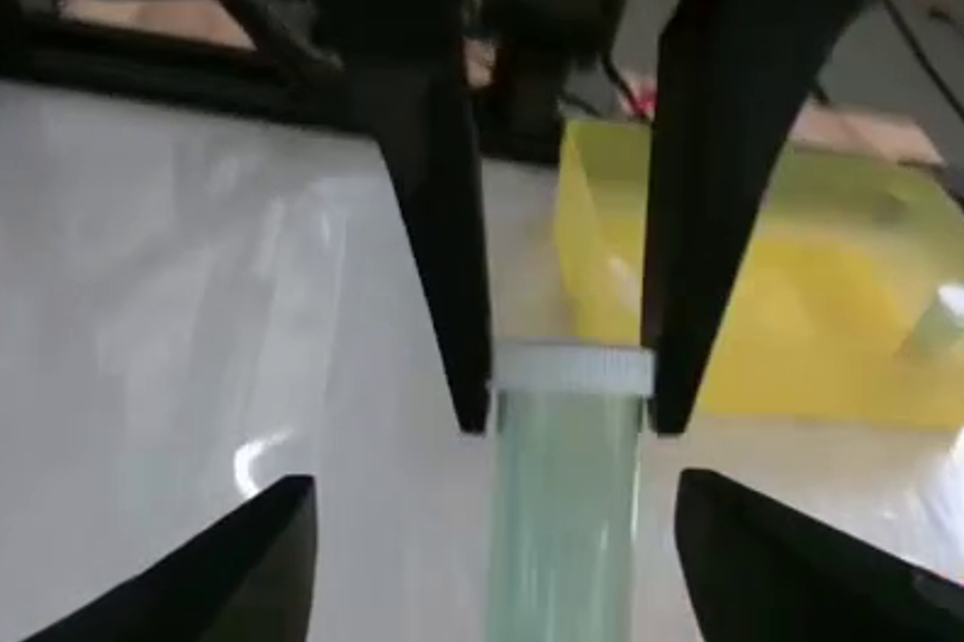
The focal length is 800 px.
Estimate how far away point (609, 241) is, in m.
0.524
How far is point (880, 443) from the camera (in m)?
0.441
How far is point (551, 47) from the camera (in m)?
0.528
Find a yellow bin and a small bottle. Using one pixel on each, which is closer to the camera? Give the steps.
Yellow bin: at (867, 239), depth ≈ 54.9 cm
Small bottle: at (570, 387), depth ≈ 12.5 cm
Depths: 12.5 < 54.9
Closer to the camera: small bottle
